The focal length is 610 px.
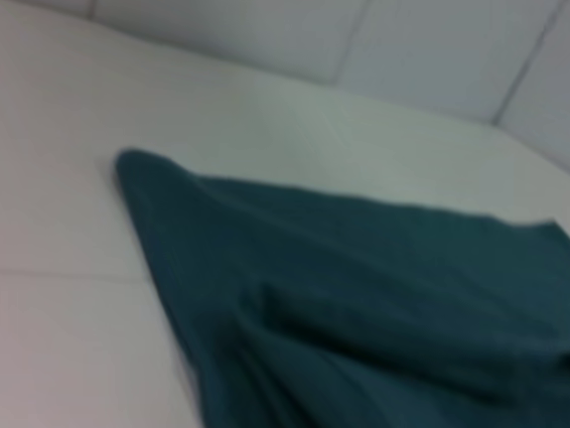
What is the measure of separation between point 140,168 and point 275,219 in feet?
0.371

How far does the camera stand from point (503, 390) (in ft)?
1.256

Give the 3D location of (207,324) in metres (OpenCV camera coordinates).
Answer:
(-0.043, 0.062, 0.343)

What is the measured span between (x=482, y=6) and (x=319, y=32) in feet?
0.959

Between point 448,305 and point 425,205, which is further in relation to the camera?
point 425,205

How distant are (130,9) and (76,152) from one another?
1.387ft

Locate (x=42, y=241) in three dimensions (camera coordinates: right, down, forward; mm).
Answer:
(-143, 16, 365)

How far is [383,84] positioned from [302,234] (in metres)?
0.624

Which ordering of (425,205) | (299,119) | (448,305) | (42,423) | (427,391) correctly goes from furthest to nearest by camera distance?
(299,119)
(425,205)
(448,305)
(427,391)
(42,423)

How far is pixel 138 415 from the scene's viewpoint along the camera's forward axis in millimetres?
276

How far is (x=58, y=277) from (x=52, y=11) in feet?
1.905

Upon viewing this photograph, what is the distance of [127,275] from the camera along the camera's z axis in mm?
362

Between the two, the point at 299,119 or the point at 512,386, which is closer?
the point at 512,386

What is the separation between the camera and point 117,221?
1.348 ft

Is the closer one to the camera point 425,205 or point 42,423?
point 42,423

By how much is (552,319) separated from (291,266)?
230 millimetres

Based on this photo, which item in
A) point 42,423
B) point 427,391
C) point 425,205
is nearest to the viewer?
point 42,423

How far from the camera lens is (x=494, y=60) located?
3.621ft

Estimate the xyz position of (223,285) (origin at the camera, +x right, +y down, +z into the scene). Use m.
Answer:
(-0.039, 0.045, 0.382)

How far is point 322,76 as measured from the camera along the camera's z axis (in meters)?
0.990

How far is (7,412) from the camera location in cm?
25.4

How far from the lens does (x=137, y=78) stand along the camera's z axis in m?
0.694

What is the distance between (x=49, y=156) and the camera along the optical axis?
1.510ft
